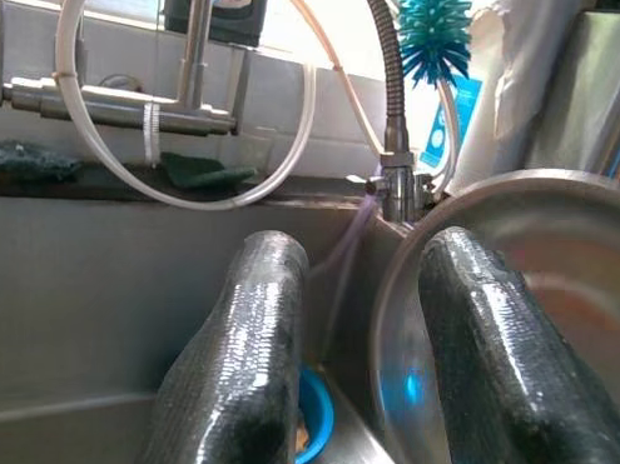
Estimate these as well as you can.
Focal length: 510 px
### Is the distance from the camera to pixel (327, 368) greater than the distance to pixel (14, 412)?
Yes

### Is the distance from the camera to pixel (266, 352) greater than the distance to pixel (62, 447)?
No

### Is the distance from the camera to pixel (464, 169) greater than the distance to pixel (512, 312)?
Yes

